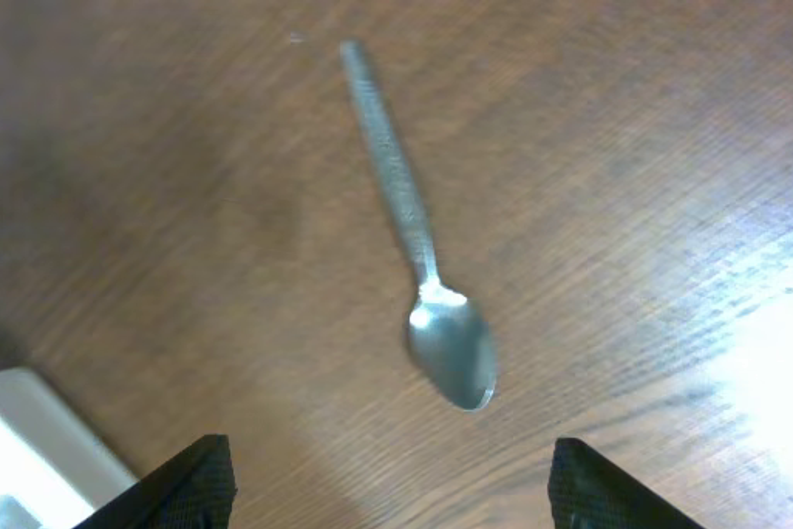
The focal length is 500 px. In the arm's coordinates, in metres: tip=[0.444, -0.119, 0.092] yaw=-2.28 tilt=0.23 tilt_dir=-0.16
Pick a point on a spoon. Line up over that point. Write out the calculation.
Spoon: pixel (453, 350)
Where the gripper would land: (418, 309)
Offset right in the picture ≈ 0.014 m
Offset up in the picture ≈ -0.016 m
Picture right, in the arm's axes = (cos(yaw), sin(yaw)) = (cos(-2.28), sin(-2.28)) = (-0.651, -0.759)
Picture up, in the arm's axes = (-sin(yaw), cos(yaw)) = (0.759, -0.651)
Move = offset right * picture right + offset up * picture up = 0.014 * (-0.651, -0.759) + (-0.016) * (0.759, -0.651) = (-0.021, 0.000) m
Goal = tip + move = (0.444, -0.119) + (-0.021, 0.000) = (0.423, -0.119) m
Distance to move = sqrt((-0.021)^2 + 0.000^2) = 0.021 m
Lined up before the move (within 0.02 m)? 0.021 >= 0.02, so no
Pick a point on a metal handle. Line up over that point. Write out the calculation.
Metal handle: pixel (398, 186)
Where the gripper would land: (418, 309)
Offset right in the picture ≈ -0.008 m
Offset up in the picture ≈ 0.046 m
Picture right, in the arm's axes = (cos(yaw), sin(yaw)) = (cos(-2.28), sin(-2.28)) = (-0.651, -0.759)
Picture up, in the arm's axes = (-sin(yaw), cos(yaw)) = (0.759, -0.651)
Move = offset right * picture right + offset up * picture up = -0.008 * (-0.651, -0.759) + 0.046 * (0.759, -0.651) = (0.040, -0.024) m
Goal = tip + move = (0.444, -0.119) + (0.040, -0.024) = (0.484, -0.143) m
Distance to move = sqrt(0.040^2 + (-0.024)^2) = 0.047 m
Lined up before the move (within 0.02 m)? 0.047 >= 0.02, so no
